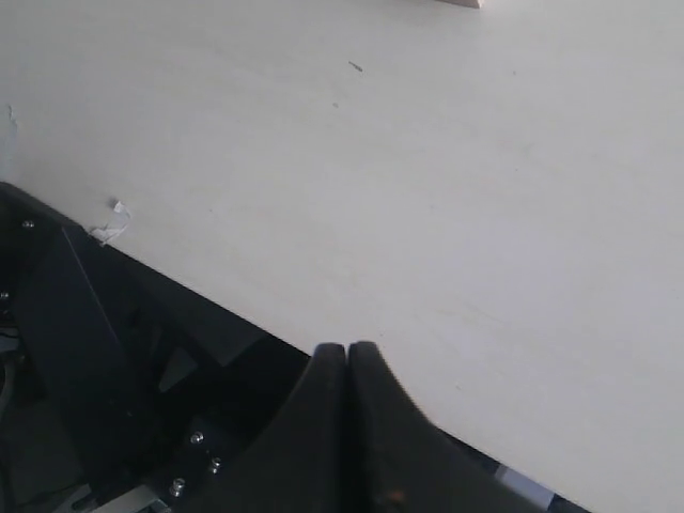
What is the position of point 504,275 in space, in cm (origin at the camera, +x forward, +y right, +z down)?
(35.2, 11.0, 2.7)

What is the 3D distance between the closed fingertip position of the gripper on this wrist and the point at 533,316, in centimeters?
25.7

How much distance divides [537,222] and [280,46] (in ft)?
0.803

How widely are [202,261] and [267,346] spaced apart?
0.115 m

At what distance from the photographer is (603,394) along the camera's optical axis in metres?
0.326

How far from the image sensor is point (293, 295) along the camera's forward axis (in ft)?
1.348

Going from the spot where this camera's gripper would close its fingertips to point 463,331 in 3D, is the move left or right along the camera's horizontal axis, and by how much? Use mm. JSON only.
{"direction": "right", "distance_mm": 82}

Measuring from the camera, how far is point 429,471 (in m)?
0.069

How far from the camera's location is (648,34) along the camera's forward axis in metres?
0.332

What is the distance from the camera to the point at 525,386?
1.126 feet

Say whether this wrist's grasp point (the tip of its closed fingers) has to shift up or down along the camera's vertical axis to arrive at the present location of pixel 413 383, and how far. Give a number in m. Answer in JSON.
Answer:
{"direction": "down", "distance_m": 0.070}

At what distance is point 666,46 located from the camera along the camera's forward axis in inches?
12.88

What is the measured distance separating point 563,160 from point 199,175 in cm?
28.7

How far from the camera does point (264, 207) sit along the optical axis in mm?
426

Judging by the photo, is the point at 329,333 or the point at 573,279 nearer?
the point at 573,279

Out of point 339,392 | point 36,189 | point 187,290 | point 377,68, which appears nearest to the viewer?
point 339,392

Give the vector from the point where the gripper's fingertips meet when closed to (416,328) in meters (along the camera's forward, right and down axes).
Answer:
(0.252, 0.052, 0.032)

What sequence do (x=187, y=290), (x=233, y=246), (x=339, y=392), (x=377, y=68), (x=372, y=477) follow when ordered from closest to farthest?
(x=372, y=477) → (x=339, y=392) → (x=377, y=68) → (x=233, y=246) → (x=187, y=290)

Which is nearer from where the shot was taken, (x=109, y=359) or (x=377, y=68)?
(x=377, y=68)

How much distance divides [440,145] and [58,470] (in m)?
0.506

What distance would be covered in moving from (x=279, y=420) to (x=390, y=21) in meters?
0.369

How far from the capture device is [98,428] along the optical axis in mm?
505

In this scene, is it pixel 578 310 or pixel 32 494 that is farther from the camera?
pixel 32 494

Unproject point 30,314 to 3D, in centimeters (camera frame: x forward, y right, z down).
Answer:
(51.0, -29.7, 7.6)

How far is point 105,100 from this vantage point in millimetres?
499

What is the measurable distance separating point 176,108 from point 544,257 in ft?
1.076

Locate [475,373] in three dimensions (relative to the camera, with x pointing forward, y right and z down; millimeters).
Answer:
(355, 90, 93)
